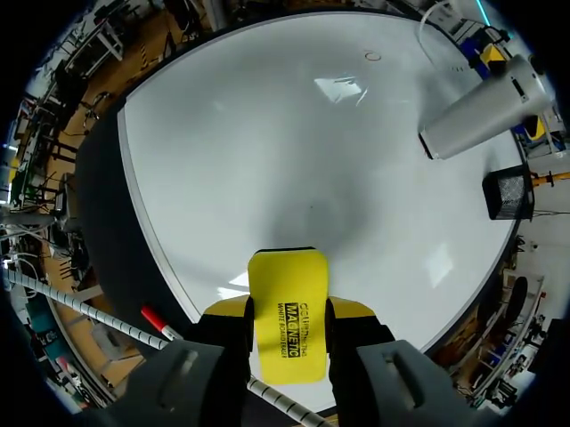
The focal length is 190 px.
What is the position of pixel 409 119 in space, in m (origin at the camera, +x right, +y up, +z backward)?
(0.154, 0.127, -0.181)

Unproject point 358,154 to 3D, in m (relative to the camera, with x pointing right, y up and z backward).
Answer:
(0.071, 0.066, -0.178)

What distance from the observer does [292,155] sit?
0.176 meters

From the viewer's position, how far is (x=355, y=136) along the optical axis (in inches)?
7.01

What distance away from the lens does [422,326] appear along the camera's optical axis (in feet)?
0.583

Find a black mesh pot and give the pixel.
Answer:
(508, 190)

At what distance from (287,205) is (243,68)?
7.38 inches

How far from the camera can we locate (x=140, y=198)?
0.557ft

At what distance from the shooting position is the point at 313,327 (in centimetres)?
9.6

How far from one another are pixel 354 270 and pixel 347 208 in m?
0.063

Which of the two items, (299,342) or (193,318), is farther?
(193,318)

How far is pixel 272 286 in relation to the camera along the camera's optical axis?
10.1cm

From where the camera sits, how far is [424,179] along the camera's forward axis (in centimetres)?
18.0

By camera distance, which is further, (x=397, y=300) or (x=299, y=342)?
(x=397, y=300)

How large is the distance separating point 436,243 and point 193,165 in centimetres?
29.5

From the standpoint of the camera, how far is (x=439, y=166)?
18.1 cm

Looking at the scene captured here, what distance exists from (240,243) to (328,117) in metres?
0.158
